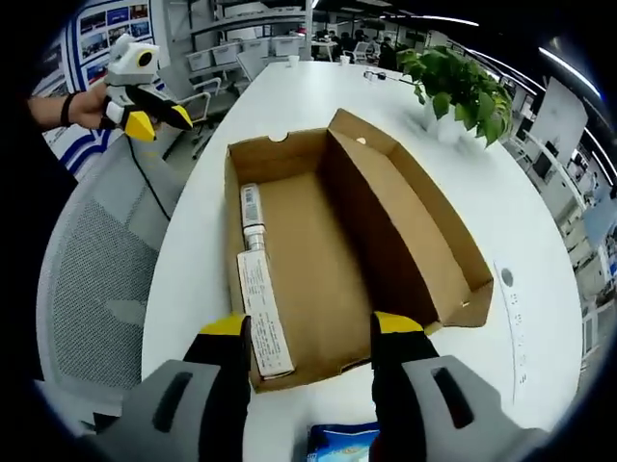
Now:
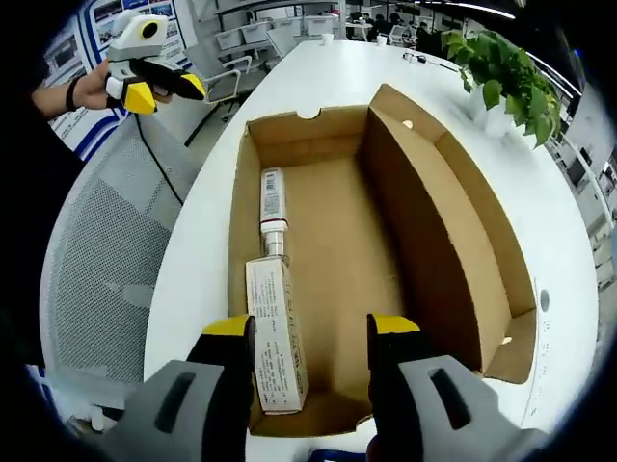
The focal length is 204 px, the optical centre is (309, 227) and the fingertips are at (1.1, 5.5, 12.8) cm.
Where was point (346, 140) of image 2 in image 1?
[309, 158]
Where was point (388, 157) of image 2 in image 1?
[344, 171]
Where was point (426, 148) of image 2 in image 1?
[378, 160]
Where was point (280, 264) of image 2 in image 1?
[264, 255]
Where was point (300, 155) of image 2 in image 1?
[271, 172]
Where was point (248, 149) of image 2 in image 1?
[230, 168]
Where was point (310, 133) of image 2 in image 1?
[280, 153]
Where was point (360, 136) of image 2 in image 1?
[320, 154]
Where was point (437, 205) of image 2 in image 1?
[386, 209]
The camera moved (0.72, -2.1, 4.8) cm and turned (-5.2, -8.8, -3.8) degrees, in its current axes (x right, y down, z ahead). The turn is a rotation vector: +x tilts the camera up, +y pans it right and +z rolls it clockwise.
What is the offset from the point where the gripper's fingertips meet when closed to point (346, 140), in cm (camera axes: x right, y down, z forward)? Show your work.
Same point in image 1: (309, 158)
Lens distortion: small
Without the rotation = (309, 158) rotated by (5.2, 8.8, 3.8) degrees = (347, 137)
Disparity in y = 137 - 140 = -3 px, too small to triangulate
Depth: about 24.7 cm
Right of the camera: about 4.9 cm
Down from the camera: about -11.5 cm
From the fingertips = (right, down, depth) - fingertips = (4.9, -11.5, 24.7) - (1.1, 5.5, 12.8) = (3.8, -17.0, 11.9) cm
Would closing now pinch that exact spot? no
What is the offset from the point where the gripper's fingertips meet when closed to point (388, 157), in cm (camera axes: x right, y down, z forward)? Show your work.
Same point in image 1: (344, 171)
Lens distortion: small
Without the rotation = (344, 171) rotated by (5.2, 8.8, 3.8) degrees = (384, 151)
Disparity in y = 151 - 157 = -6 px, too small to triangulate
Depth: about 19.6 cm
Right of the camera: about 8.3 cm
Down from the camera: about -7.5 cm
From the fingertips = (right, down, depth) - fingertips = (8.3, -7.5, 19.6) - (1.1, 5.5, 12.8) = (7.2, -13.0, 6.8) cm
Would closing now pinch that exact spot? no
